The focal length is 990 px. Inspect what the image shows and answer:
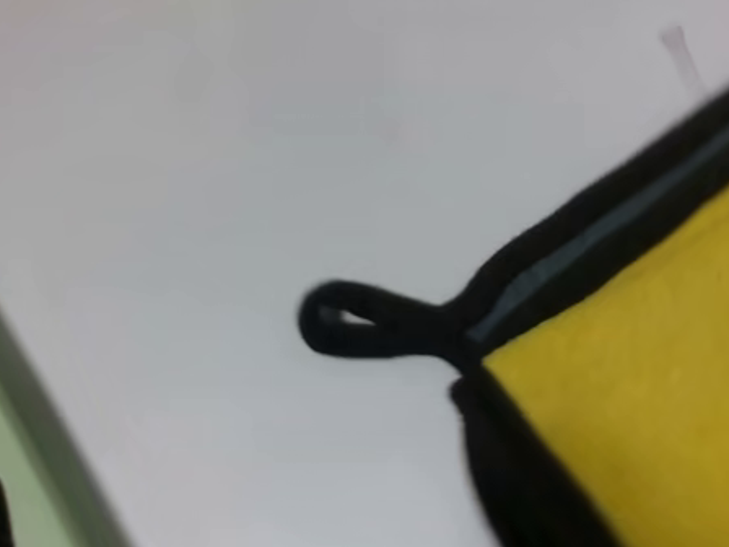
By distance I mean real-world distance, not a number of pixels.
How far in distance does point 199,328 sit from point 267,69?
0.279ft

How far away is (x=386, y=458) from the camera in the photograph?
25.1 cm

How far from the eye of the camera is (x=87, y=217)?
0.31 metres

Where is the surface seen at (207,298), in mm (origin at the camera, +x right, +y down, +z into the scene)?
(-45, 7, 284)

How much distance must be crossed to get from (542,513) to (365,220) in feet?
0.31

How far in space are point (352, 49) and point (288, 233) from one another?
0.06 meters

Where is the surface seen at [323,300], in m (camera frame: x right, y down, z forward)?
(-0.011, 0.007, 0.272)

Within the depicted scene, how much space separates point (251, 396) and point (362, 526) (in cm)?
4.8

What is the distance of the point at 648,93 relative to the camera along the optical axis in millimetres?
262

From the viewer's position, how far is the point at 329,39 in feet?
1.00

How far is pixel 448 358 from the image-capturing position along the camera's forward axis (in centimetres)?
25.5

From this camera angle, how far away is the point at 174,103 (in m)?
0.32

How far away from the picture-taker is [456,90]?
0.928 ft

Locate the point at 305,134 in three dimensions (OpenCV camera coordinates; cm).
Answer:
(-1.8, -4.1, 29.5)

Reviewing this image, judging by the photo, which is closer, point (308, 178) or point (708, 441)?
point (708, 441)

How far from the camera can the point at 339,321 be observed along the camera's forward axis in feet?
0.88

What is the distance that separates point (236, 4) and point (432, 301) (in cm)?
12.6

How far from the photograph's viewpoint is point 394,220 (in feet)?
0.90

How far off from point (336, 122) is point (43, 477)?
0.429 ft

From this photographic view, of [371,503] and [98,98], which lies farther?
[98,98]
